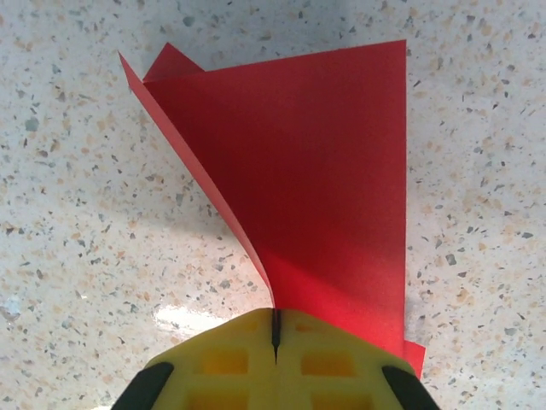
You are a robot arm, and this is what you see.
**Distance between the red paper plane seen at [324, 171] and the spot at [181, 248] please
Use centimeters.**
That's roughly 5.8 centimeters.

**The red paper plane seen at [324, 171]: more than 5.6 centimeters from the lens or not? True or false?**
True

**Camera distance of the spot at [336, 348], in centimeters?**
Looks like 6.9 centimeters.

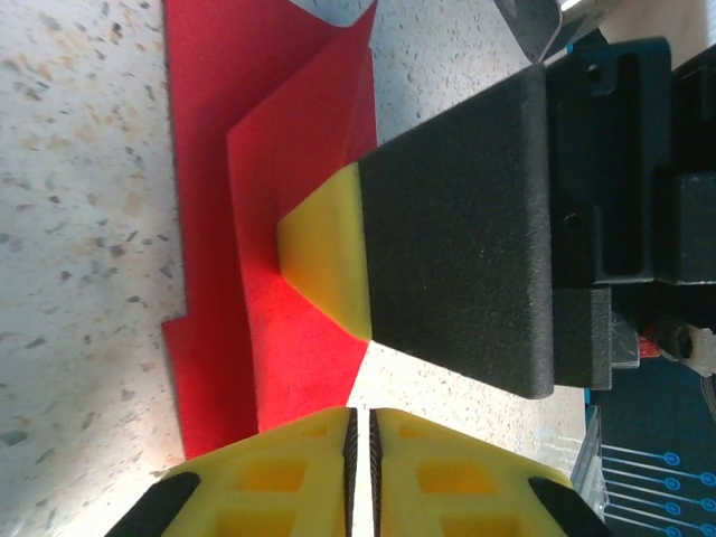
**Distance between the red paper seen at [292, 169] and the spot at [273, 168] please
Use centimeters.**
That's roughly 0.9 centimeters.

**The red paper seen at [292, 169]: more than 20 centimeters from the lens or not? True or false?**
False

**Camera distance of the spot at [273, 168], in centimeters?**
Looks like 13.5 centimeters.

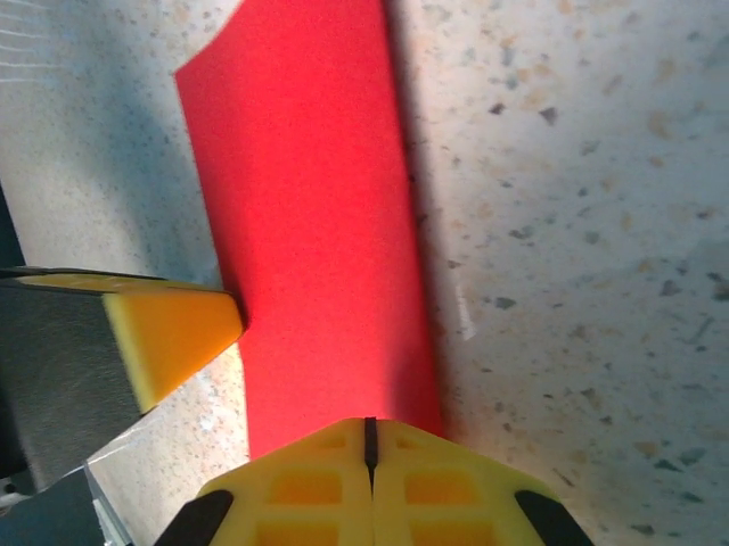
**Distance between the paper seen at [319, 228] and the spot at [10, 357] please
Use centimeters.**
That's roughly 8.9 centimeters.

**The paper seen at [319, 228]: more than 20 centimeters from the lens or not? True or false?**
False

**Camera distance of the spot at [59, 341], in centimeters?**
Looks like 11.8 centimeters.

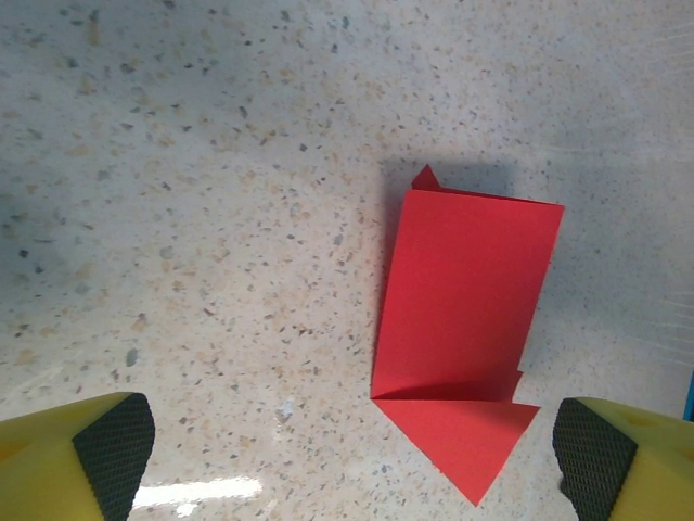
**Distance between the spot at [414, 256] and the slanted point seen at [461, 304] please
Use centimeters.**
That's roughly 3.6 centimeters.

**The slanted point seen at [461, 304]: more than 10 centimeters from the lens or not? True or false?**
True

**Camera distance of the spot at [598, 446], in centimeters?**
Looks like 7.8 centimeters.

